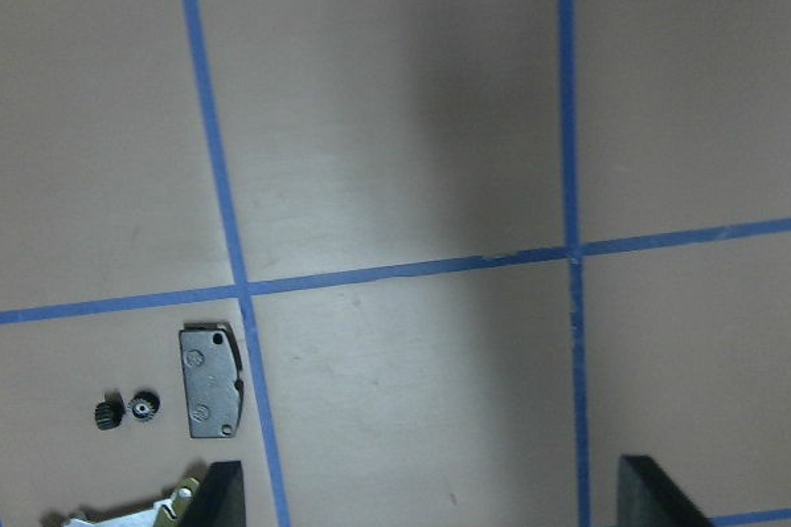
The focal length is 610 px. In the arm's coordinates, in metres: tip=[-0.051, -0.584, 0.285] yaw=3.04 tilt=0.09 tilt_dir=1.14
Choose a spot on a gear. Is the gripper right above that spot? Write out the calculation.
Gear: at (144, 404)
Going straight down, the gripper lands at: (410, 251)
Offset right in the picture ≈ -0.204 m
Offset up in the picture ≈ -0.116 m
Picture right, in the arm's axes = (cos(yaw), sin(yaw)) = (cos(3.04), sin(3.04)) = (-0.995, 0.101)
Picture up, in the arm's axes = (-sin(yaw), cos(yaw)) = (-0.101, -0.995)
Move = offset right * picture right + offset up * picture up = -0.204 * (-0.995, 0.101) + (-0.116) * (-0.101, -0.995) = (0.215, 0.095) m
Goal = tip + move = (-0.051, -0.584) + (0.215, 0.095) = (0.164, -0.489) m
Length of the move = sqrt(0.215^2 + 0.095^2) = 0.235 m
Lined up (within 0.02 m)? 0.235 >= 0.02, so no
